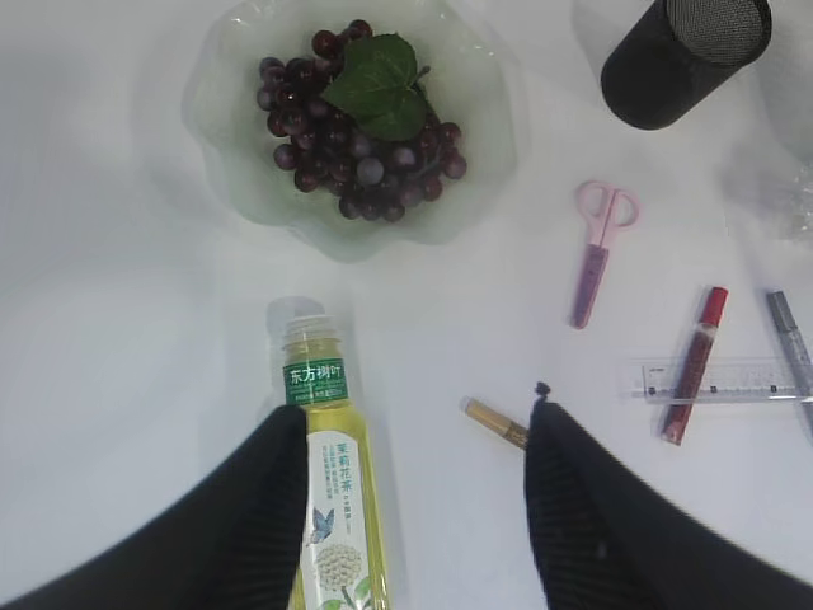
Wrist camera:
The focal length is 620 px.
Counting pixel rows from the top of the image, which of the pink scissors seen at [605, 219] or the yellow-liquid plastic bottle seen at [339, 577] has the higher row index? The yellow-liquid plastic bottle
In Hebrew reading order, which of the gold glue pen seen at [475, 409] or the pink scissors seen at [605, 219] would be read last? The gold glue pen
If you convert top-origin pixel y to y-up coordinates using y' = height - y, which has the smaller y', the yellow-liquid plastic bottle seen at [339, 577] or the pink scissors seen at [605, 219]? The yellow-liquid plastic bottle
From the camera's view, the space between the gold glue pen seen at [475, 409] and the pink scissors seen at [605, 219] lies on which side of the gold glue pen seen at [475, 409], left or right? Right
